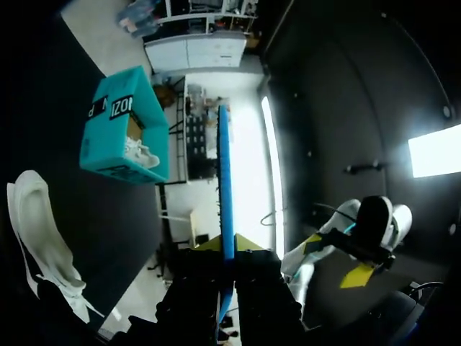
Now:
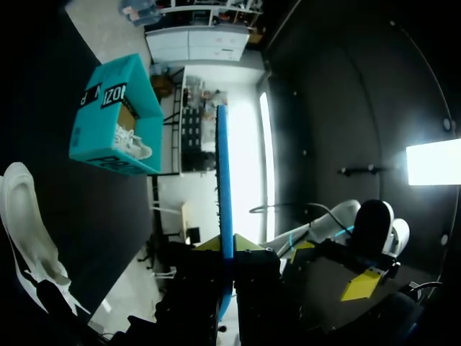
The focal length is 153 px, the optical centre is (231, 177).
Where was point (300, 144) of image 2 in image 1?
[305, 145]
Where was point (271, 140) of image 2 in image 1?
[276, 143]
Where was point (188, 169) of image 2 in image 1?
[194, 176]
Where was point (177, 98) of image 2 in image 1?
[180, 107]
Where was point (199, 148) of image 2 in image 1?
[204, 156]
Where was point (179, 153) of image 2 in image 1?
[185, 162]
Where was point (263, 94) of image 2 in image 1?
[265, 98]
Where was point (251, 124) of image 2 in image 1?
[254, 129]
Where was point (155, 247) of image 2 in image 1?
[165, 256]
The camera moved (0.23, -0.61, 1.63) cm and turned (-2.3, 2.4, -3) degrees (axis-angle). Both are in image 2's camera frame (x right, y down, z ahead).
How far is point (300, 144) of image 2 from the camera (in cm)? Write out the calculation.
Match in image 1: (305, 145)
Lens distortion: too large to triangulate
Estimated depth ≈ 309.4 cm
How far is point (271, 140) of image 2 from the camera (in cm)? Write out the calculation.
Match in image 1: (276, 143)
Lens distortion: small
Corrected for the turn = (276, 143) rotated by (2.3, -2.4, 3) degrees = (271, 139)
Disparity in y = 139 - 140 = -1 px, too small to triangulate
Estimated depth ≈ 292.5 cm
